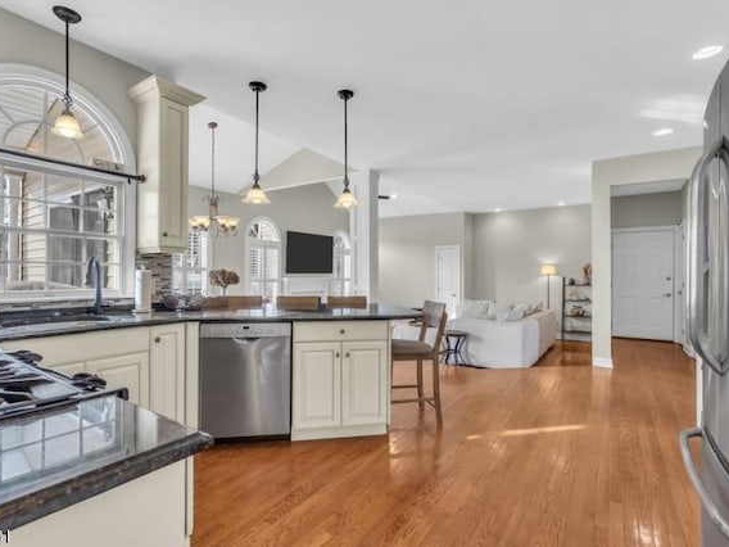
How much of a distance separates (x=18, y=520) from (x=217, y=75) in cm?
335

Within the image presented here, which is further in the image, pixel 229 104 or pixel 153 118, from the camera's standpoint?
pixel 229 104

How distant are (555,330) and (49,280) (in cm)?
737

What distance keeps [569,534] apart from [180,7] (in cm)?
346

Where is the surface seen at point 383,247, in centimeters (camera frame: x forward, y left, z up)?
(1057, -48, 69)

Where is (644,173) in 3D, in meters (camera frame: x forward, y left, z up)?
(5.05, -3.45, 1.23)

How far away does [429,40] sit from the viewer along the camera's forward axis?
2.72 meters

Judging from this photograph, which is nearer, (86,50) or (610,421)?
(86,50)

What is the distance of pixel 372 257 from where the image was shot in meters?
5.57

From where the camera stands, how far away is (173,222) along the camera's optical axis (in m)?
3.07

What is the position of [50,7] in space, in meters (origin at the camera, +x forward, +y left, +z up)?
(2.37, 1.90, 1.61)

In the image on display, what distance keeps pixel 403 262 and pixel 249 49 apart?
7.75 meters

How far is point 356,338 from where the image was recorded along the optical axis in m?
2.82

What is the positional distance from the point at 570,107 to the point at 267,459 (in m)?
3.86

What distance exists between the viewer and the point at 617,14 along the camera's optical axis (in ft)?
8.00

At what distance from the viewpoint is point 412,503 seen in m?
2.05

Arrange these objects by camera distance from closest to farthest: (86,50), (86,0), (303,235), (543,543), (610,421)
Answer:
(543,543), (86,0), (86,50), (610,421), (303,235)

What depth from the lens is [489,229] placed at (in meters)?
9.51

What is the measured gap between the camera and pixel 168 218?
3.03m

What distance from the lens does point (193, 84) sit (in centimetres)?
332

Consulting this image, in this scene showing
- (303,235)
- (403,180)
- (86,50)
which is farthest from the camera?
(303,235)

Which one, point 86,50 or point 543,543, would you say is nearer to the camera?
point 543,543

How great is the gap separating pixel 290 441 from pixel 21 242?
2.25 metres
